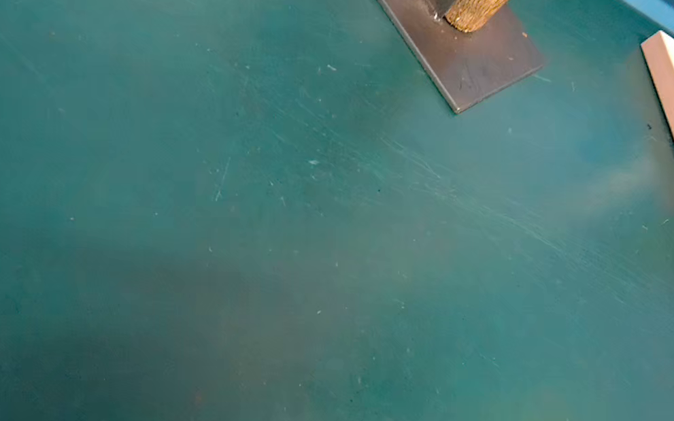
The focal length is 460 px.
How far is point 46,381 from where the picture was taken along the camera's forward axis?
5.73 inches

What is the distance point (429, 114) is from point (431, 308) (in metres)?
0.115

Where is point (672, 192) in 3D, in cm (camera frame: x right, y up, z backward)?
(28.7, 1.4, -40.1)

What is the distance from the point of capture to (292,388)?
0.601 feet

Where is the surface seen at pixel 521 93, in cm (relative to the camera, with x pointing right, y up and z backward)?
(13.6, 8.0, -34.4)

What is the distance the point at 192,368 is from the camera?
0.551 ft

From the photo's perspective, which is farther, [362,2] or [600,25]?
[600,25]

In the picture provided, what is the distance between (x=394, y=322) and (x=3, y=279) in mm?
158

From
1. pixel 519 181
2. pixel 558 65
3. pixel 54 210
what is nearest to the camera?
pixel 54 210

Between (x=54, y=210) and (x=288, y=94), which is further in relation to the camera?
(x=288, y=94)

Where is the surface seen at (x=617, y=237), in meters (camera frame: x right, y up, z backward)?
(0.202, -0.018, -0.337)

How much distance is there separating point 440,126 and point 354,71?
0.063 m

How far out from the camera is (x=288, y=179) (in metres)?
0.219

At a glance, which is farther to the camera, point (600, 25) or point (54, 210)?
point (600, 25)

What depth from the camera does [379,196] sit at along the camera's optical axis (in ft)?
0.795

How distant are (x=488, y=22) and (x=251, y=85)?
0.707 ft

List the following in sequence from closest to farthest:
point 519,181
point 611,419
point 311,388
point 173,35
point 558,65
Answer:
point 311,388 < point 173,35 < point 611,419 < point 519,181 < point 558,65

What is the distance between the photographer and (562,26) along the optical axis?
418mm

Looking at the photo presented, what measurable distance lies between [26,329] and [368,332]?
13.4cm

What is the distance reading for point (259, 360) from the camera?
181 millimetres

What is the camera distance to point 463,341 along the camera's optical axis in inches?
9.28

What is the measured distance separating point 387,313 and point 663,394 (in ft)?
0.690

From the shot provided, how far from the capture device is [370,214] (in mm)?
235
